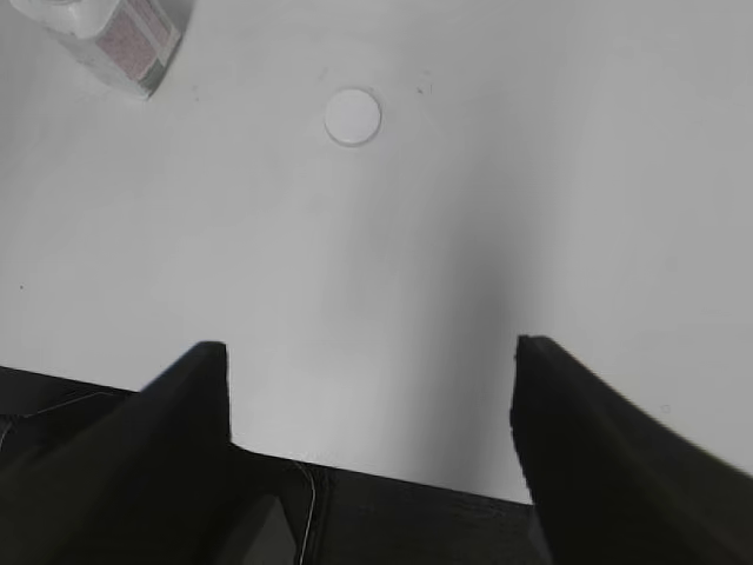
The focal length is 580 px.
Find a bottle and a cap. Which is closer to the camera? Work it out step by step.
Bottle: pixel (118, 41), depth ≈ 33.4 cm
Cap: pixel (352, 118), depth ≈ 40.3 cm
Depths: 33.4 < 40.3
Closer to the camera: bottle
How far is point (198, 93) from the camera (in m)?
0.406
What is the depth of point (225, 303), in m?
0.389
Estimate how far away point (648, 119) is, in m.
0.408
